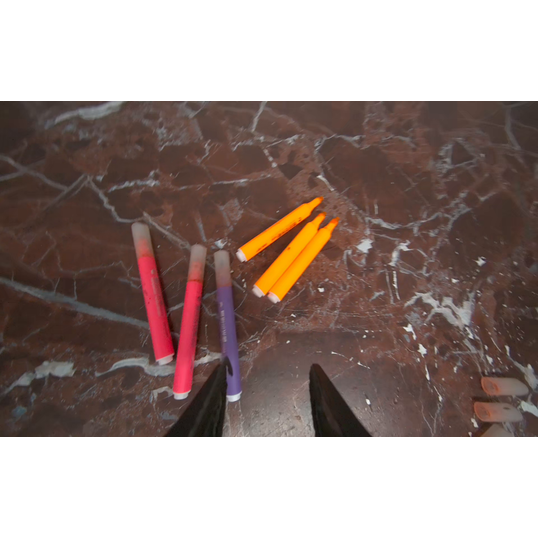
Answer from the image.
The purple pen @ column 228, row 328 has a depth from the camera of 18.2 cm.
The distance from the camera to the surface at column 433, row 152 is 27.6 cm.
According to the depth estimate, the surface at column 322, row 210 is 23.6 cm from the camera.
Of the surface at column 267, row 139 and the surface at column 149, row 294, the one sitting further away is the surface at column 267, row 139.
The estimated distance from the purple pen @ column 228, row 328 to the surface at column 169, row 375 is 7.0 cm.
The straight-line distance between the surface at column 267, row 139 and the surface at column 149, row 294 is 22.8 cm.
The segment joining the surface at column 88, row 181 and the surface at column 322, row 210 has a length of 27.4 cm.
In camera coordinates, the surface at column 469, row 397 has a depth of 20.2 cm.
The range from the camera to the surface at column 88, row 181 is 21.4 cm.
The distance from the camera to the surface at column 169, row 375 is 18.0 cm.
